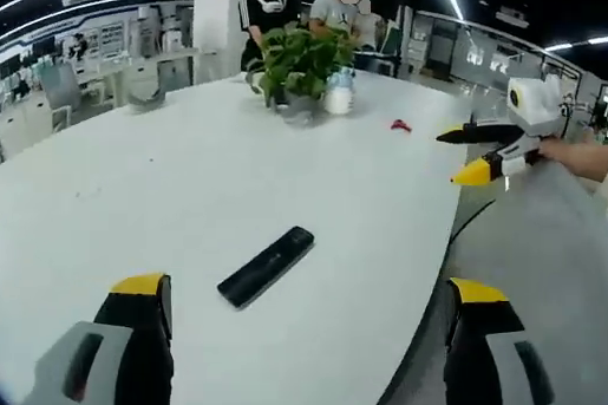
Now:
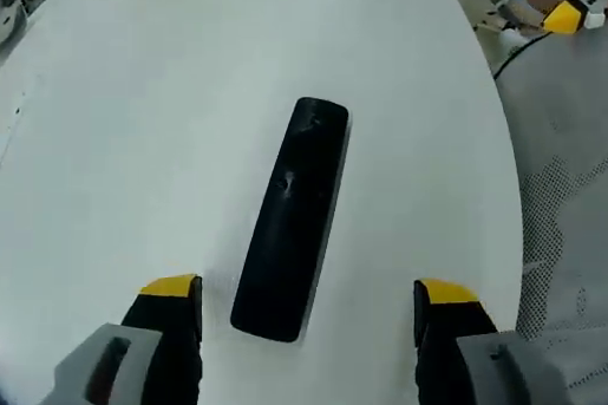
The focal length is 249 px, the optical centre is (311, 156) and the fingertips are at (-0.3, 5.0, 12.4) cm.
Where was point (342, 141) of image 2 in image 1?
[304, 248]
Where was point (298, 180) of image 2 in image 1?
[280, 257]
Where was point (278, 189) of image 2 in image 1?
[269, 257]
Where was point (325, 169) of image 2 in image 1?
[290, 256]
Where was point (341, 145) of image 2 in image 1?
[302, 250]
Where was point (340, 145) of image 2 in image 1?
[302, 250]
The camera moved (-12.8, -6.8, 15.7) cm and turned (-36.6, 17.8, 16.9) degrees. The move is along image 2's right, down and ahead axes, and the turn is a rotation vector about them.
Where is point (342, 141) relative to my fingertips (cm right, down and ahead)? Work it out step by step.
Same point in image 1: (304, 248)
Lens distortion: small
Corrected for the turn = (304, 248) rotated by (36.6, -17.8, -16.9) degrees = (227, 95)
Disparity in x = 227 - 342 = -115 px
Pixels from centre = 227 - 311 = -84 px
Depth = (focal length * move right - pixels from centre * move ahead) / disparity = (249 * (-12.8) - (-84) * 15.7) / (-115) = (-3187.2 - (-1318.8)) / (-115) = -1868.4 / (-115) = 16.2 cm
Right of the camera = (x - centre x) * depth / focal length = (342 - 311) * 16.2 / 249 = 2.0 cm
Down from the camera = (y - centre y) * depth / focal length = (141 - 156) * 16.2 / 249 = -1.0 cm
Offset = (right, down, depth) - fingertips = (2.0, -1.0, 16.2) - (-0.3, 5.0, 12.4) = (2.3, -6.0, 3.8) cm
Is that point where the fingertips would close? no
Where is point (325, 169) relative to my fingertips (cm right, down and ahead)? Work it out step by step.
Same point in image 1: (290, 256)
Lens distortion: small
Corrected for the turn = (290, 256) rotated by (36.6, -17.8, -16.9) degrees = (216, 107)
Disparity in x = 216 - 325 = -109 px
Pixels from centre = 216 - 311 = -95 px
Depth = (focal length * move right - pixels from centre * move ahead) / disparity = (249 * (-12.8) - (-95) * 15.7) / (-109) = (-3187.2 - (-1491.5)) / (-109) = -1695.7 / (-109) = 15.6 cm
Right of the camera = (x - centre x) * depth / focal length = (325 - 311) * 15.6 / 249 = 0.9 cm
Down from the camera = (y - centre y) * depth / focal length = (169 - 156) * 15.6 / 249 = 0.8 cm
Offset = (right, down, depth) - fingertips = (0.9, 0.8, 15.6) - (-0.3, 5.0, 12.4) = (1.2, -4.2, 3.2) cm
Is that point where the fingertips would close? no
